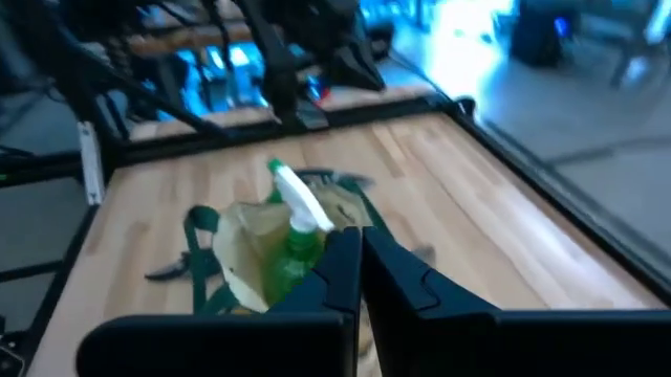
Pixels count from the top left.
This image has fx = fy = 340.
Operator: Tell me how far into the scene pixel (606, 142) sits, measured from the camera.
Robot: 2237mm
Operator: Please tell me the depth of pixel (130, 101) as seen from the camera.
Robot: 629mm
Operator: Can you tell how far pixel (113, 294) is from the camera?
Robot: 449mm
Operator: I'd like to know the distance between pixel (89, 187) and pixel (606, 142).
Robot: 2796mm
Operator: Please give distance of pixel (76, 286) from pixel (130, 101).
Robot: 341mm
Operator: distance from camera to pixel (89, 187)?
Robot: 604mm
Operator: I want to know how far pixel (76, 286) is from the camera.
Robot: 462mm
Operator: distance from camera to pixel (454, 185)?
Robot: 592mm
